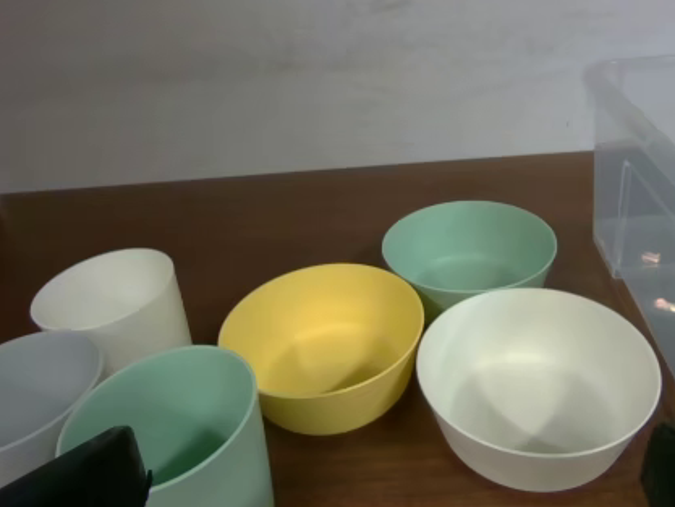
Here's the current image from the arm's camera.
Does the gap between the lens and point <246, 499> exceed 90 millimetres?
yes

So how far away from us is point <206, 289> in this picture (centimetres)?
44.8 centimetres

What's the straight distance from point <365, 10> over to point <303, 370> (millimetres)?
374 millimetres

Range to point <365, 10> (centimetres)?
53.2 centimetres

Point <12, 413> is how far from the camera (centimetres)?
27.8 centimetres

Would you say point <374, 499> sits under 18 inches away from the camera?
yes

